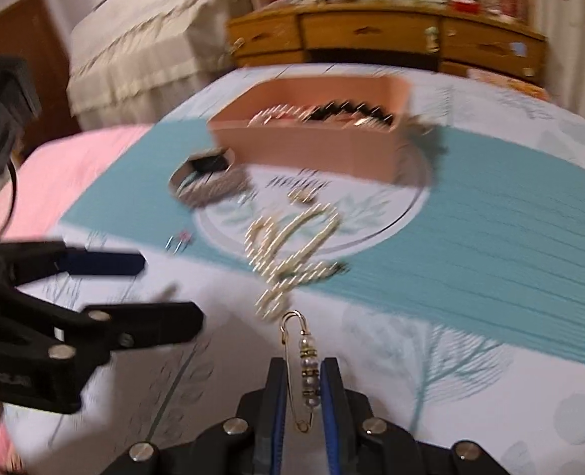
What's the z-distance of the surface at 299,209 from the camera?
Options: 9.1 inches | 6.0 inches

9.1 inches

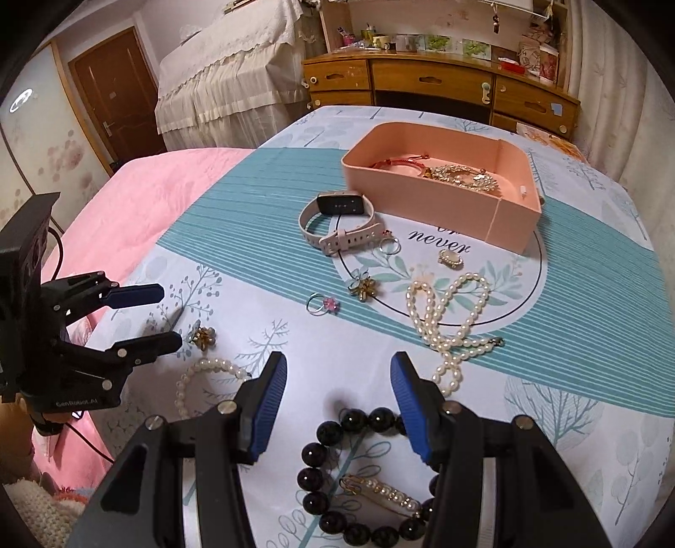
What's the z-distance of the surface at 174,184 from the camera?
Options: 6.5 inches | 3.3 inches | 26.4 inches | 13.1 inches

26.4 inches

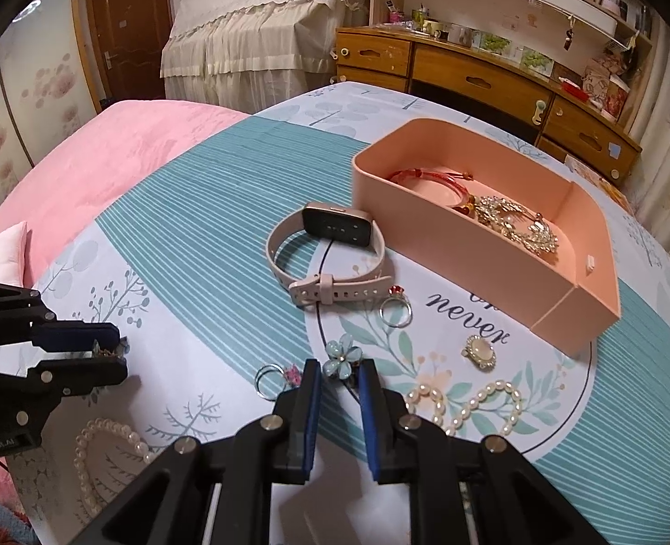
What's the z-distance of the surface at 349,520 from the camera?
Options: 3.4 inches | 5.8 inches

3.4 inches

